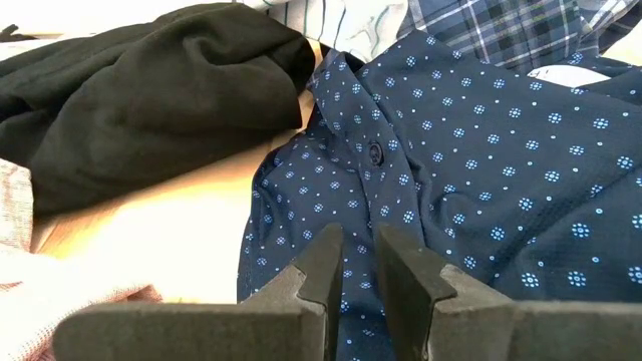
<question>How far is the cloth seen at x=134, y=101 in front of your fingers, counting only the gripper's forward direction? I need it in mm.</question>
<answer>about 95mm</answer>
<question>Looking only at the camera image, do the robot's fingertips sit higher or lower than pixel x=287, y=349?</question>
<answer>higher</answer>
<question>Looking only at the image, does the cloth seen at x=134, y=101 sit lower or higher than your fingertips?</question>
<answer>higher</answer>
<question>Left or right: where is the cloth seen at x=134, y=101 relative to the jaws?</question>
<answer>left</answer>
